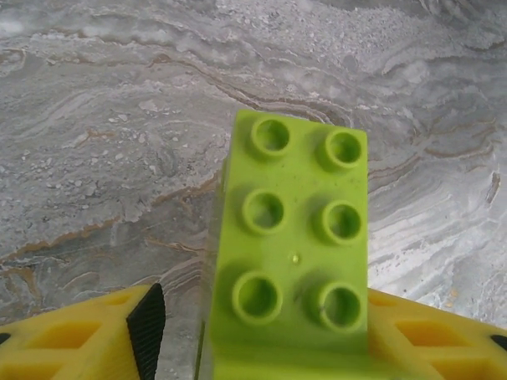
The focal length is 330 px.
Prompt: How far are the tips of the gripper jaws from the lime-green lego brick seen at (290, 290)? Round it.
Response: 3 cm

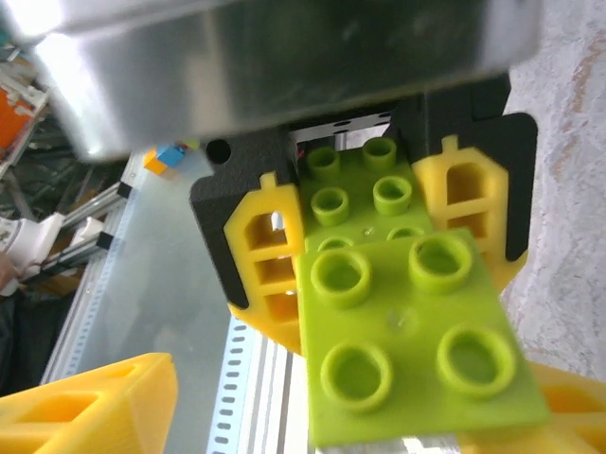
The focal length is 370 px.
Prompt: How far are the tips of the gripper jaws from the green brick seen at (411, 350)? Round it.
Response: 4 cm

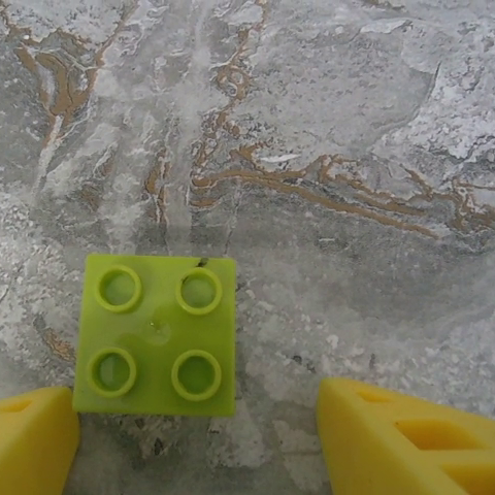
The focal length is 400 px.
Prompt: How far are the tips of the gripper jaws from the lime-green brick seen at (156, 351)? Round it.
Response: 2 cm

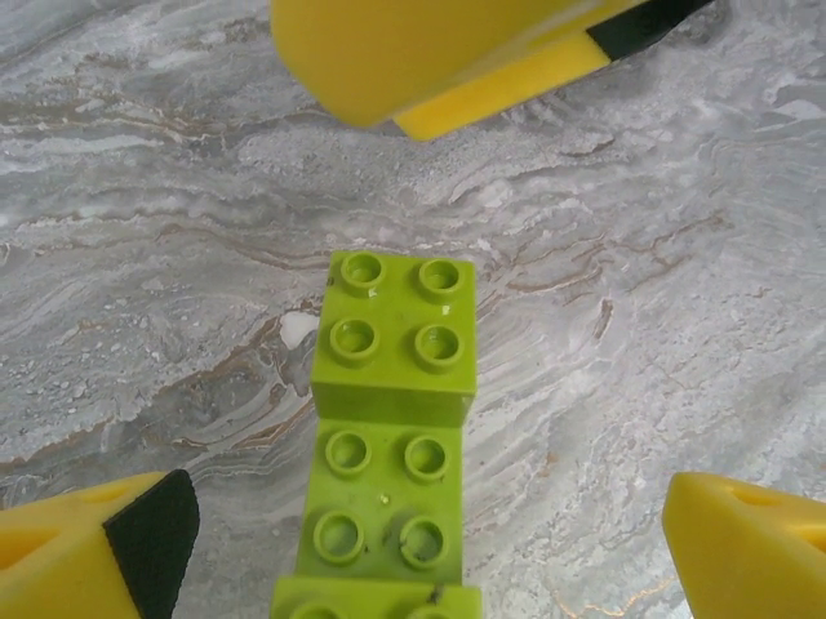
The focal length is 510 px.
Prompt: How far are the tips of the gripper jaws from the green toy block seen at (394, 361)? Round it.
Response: 3 cm

